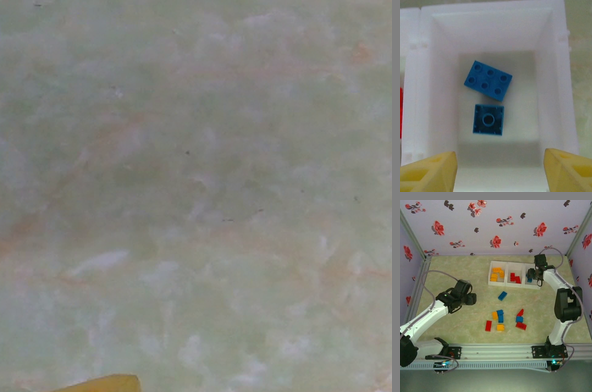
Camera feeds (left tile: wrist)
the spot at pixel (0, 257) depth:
25 cm
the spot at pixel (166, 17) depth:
27 cm
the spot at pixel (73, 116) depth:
26 cm
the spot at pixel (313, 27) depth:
26 cm
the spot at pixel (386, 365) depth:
22 cm
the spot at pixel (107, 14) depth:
27 cm
